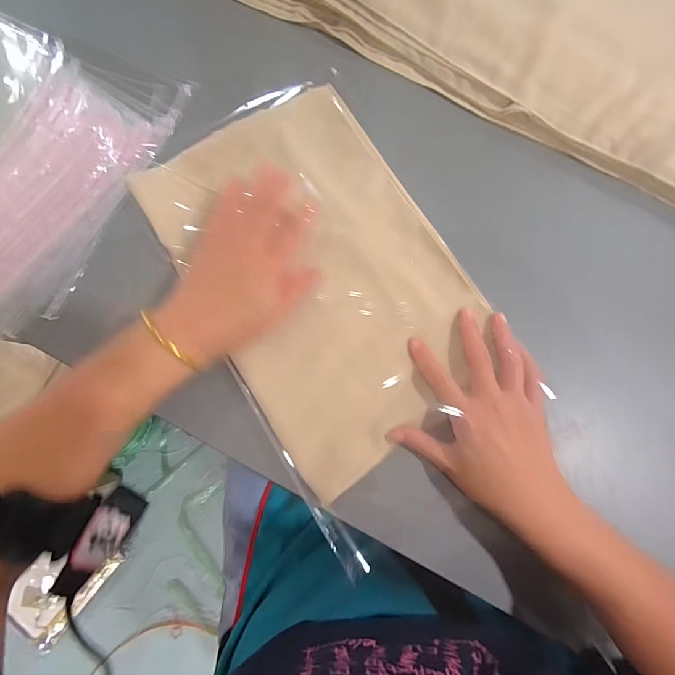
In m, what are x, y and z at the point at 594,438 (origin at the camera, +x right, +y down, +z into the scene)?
(0.270, 0.107, 0.393)

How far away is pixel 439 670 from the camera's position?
8.47 inches

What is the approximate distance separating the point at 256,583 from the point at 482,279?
42.8 cm

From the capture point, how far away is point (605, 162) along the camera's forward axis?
0.38 meters

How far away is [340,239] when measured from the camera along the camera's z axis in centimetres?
35.9

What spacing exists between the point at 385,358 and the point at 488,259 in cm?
19.7

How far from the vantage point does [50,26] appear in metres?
0.38

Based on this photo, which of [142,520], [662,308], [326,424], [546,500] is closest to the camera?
[546,500]

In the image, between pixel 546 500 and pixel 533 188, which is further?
pixel 533 188

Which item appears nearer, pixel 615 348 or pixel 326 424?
pixel 326 424

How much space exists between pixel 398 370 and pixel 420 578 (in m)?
0.19

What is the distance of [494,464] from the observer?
0.30 m

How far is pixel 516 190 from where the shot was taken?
412mm

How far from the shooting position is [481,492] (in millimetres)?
300

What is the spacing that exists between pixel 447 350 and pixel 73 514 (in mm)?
320

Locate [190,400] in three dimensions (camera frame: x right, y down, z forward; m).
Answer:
(-0.137, 0.058, 0.347)

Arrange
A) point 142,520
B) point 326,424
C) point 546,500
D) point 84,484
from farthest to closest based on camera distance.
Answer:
point 142,520 > point 326,424 > point 546,500 > point 84,484

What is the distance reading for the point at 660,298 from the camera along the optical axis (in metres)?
0.40

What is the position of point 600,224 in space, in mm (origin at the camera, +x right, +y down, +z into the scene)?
(280, -120, 399)

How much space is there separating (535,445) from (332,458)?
171 millimetres

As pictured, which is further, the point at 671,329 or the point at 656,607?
the point at 671,329

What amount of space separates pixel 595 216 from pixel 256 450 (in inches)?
16.70

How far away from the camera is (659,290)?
0.40 meters
